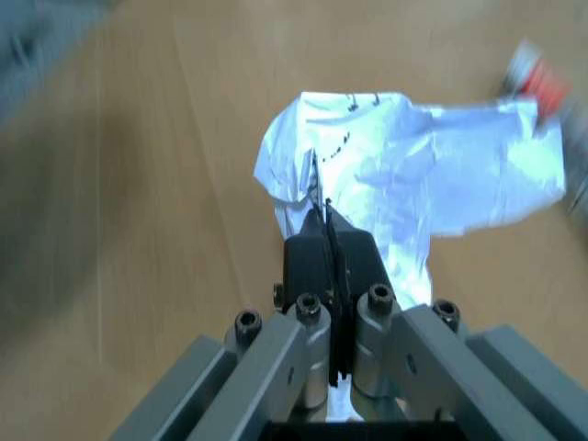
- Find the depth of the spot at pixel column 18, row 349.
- approx. 327 millimeters
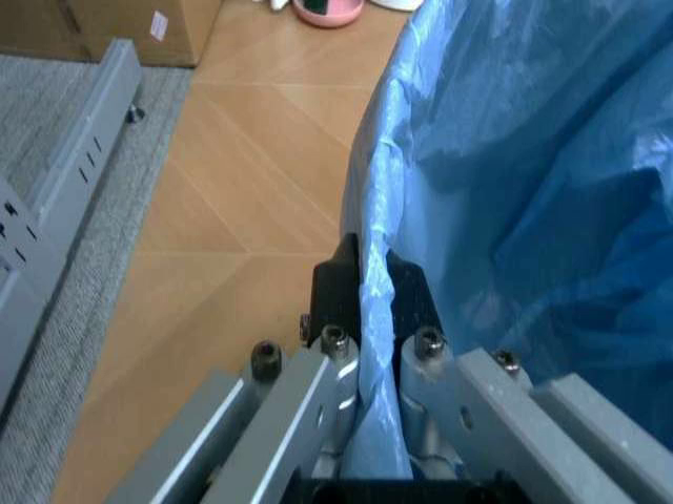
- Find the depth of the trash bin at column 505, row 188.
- approx. 202 millimeters
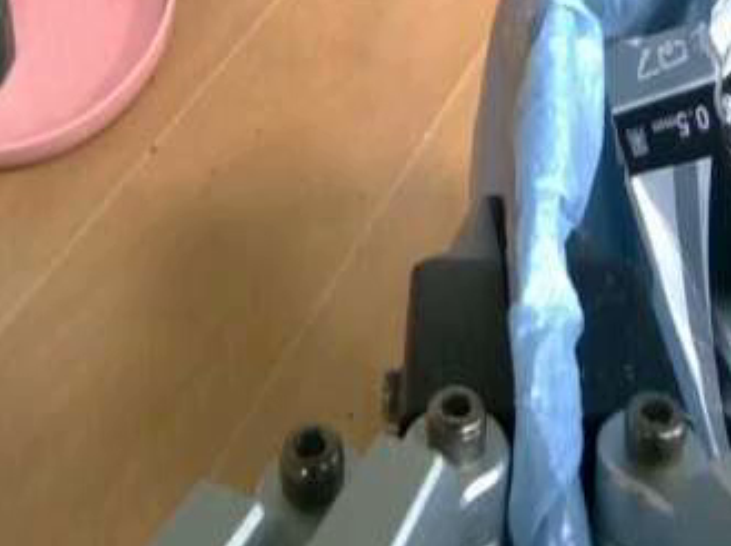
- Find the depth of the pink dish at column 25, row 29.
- approx. 522 millimeters
